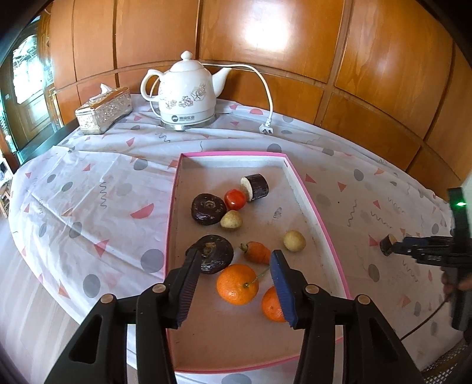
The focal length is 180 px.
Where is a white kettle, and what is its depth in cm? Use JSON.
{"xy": [189, 91], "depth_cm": 33.9}
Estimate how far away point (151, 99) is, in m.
0.38
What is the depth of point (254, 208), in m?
0.26
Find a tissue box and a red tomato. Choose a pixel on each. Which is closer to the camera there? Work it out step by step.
Tissue box: at (97, 115), depth ≈ 35.6 cm
Red tomato: at (235, 199), depth ≈ 23.7 cm
Compare the depths: 23.7 < 35.6
Answer: red tomato
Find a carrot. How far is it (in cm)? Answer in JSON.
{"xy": [256, 252], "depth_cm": 19.5}
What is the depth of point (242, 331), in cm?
15.2
